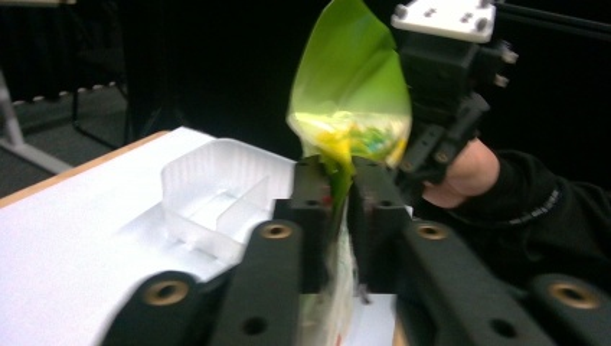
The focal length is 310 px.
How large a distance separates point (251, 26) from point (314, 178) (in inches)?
44.37

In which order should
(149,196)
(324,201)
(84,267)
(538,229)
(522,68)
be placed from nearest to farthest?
(324,201)
(538,229)
(84,267)
(149,196)
(522,68)

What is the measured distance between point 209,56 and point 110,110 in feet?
3.77

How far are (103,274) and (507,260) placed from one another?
0.42 meters

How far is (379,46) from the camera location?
0.417ft

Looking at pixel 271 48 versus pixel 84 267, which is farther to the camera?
pixel 271 48

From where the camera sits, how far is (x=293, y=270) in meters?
0.06

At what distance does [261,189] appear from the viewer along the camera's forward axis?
1.453 feet

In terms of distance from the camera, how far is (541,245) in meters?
0.29

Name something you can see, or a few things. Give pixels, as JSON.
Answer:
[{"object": "thin film", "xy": [339, 173]}, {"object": "clear plastic tray", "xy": [218, 196]}]

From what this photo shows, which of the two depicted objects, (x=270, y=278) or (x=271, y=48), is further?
(x=271, y=48)

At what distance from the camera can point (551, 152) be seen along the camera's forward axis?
3.212ft

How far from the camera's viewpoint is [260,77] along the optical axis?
1150mm

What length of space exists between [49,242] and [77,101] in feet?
6.04

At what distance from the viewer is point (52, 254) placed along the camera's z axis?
34.7 cm

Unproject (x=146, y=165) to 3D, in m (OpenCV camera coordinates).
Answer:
(-0.265, -0.012, 0.523)

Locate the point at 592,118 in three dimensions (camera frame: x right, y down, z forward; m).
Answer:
(0.842, -0.156, 0.902)

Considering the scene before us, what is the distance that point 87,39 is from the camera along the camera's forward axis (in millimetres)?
1898
